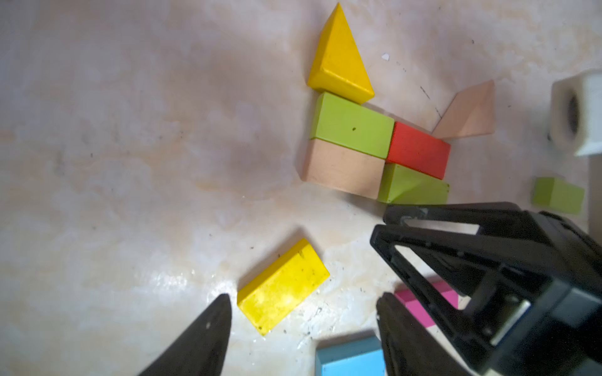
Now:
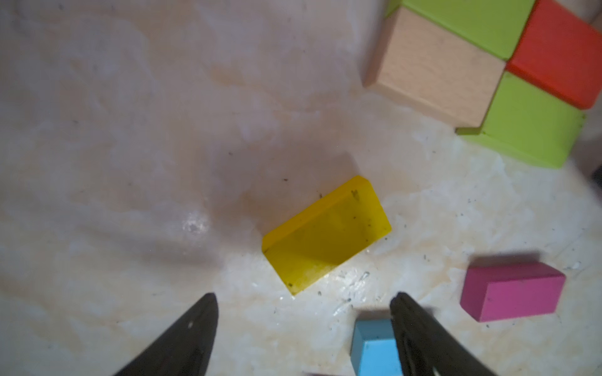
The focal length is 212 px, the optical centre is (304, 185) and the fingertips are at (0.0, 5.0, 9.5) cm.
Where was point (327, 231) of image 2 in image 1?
[284, 282]
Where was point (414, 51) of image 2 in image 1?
[327, 161]
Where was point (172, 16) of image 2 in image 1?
[169, 152]
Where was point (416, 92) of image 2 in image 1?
[332, 184]
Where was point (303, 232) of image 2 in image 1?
[267, 284]
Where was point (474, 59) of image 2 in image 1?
[365, 161]
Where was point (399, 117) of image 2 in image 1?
[328, 195]
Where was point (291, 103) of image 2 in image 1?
[252, 196]
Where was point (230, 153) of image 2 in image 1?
[210, 234]
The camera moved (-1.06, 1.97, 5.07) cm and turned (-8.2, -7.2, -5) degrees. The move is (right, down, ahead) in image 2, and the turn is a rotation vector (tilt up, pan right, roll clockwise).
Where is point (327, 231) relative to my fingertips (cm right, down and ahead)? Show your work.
Match in image 1: (284, 282)
Lens distortion: small, but non-square pixels can throw off triangulation
Estimated depth ≈ 10.2 cm
Right of the camera = (x - centre x) * depth / focal length = (327 - 304) * 10.2 / 212 = 1.1 cm
Down from the camera = (y - centre y) * depth / focal length = (231 - 185) * 10.2 / 212 = 2.2 cm
From the fingertips = (right, down, depth) - fingertips = (1.1, 2.2, 10.2) - (0.0, 5.0, 9.5) = (1.1, -2.8, 0.7) cm
Would the fingertips close on that exact spot? no
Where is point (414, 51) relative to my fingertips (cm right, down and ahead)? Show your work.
Match in image 1: (327, 161)
Lens distortion: small
Corrected for the turn = (327, 161) rotated by (8.2, 7.2, 5) degrees = (359, 132)
Disparity in y = 132 - 51 = 81 px
Pixels from centre = 132 - 185 = -53 px
Depth = (focal length * move down - pixels from centre * move ahead) / disparity = (212 * 1.97 - (-53) * 5.07) / 81 = (417.64 - (-268.71)) / 81 = 686.35 / 81 = 8.5 cm
Right of the camera ≈ 4.4 cm
Down from the camera ≈ -5.0 cm
From the fingertips = (right, down, depth) - fingertips = (4.4, -5.0, 8.5) - (0.0, 5.0, 9.5) = (4.4, -10.0, -1.0) cm
Would the fingertips close on that exact spot? no
